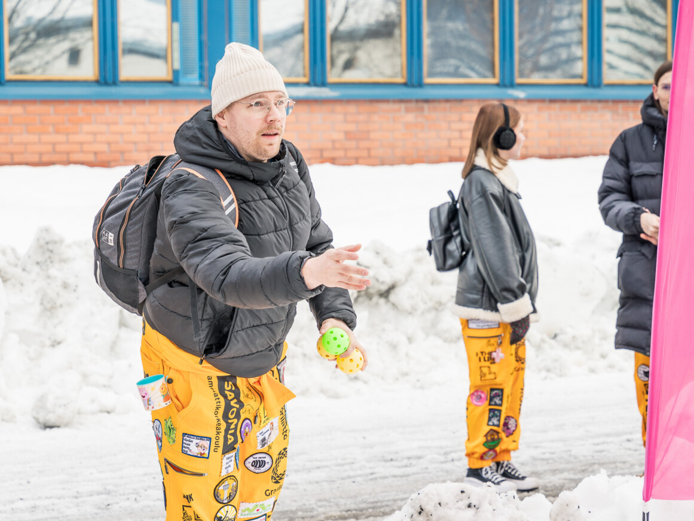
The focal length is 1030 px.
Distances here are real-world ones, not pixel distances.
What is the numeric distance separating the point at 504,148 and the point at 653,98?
32.2 inches

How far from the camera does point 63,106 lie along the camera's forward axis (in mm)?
12488

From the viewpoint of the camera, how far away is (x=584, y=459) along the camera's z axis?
20.6 feet

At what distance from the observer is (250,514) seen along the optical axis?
3484 millimetres

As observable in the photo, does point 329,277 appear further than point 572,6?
No

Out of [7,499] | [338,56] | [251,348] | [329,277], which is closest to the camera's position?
[329,277]

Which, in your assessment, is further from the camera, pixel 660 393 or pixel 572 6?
pixel 572 6

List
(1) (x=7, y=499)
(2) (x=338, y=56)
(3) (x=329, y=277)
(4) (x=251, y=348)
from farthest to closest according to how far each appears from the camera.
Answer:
(2) (x=338, y=56), (1) (x=7, y=499), (4) (x=251, y=348), (3) (x=329, y=277)

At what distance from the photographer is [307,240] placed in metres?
3.61

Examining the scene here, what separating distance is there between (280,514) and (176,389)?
86.1 inches

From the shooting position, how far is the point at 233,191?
10.8 feet

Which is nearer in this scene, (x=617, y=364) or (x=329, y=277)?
(x=329, y=277)

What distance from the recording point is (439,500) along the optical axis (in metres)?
4.30

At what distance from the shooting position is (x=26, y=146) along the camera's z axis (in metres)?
12.4

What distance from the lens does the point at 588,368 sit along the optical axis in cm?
879

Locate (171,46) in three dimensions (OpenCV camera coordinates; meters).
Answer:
(-2.21, -2.67, 12.95)

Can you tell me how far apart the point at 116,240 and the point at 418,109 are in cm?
1112

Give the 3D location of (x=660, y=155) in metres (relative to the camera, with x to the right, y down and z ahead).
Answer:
(1.64, -0.55, 5.49)

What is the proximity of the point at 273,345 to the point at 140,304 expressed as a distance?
470 mm

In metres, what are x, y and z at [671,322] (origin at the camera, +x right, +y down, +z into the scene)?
(1.06, 0.20, 3.42)

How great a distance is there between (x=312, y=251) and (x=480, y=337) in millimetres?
2065

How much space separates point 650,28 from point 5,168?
9.50 meters

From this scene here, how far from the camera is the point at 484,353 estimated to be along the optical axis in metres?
5.65
